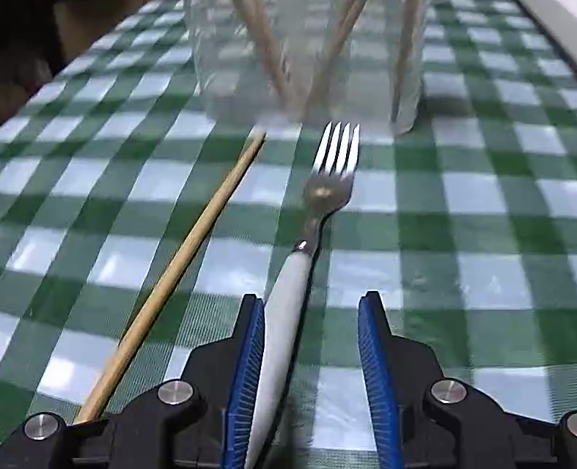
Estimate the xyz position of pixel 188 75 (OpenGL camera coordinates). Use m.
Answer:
(-0.083, 0.130, -0.348)

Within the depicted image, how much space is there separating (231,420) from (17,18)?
95.1cm

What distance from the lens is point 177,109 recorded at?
1.013ft

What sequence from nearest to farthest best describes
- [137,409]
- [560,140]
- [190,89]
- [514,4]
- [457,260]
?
[137,409]
[457,260]
[560,140]
[190,89]
[514,4]

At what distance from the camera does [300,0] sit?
22.3 cm

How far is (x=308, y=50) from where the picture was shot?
0.803 feet

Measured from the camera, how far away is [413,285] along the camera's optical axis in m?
0.187

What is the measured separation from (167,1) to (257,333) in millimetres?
561

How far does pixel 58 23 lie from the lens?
2.494ft

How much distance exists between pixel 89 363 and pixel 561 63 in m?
0.426

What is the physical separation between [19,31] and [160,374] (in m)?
0.891

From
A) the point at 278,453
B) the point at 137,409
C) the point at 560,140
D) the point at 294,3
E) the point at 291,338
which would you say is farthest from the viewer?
the point at 560,140

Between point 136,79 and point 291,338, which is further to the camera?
point 136,79

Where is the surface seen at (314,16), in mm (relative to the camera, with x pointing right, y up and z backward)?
(14, 121, -229)

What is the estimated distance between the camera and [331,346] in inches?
6.73

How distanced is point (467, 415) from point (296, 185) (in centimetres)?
18.0

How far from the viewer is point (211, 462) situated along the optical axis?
0.069m

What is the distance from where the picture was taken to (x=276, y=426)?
14.9cm

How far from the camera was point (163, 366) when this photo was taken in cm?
16.7

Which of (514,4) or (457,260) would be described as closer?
(457,260)

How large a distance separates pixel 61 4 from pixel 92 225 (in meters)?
0.754

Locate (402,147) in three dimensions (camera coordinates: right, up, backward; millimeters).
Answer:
(68, 51, -257)

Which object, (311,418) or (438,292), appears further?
(438,292)
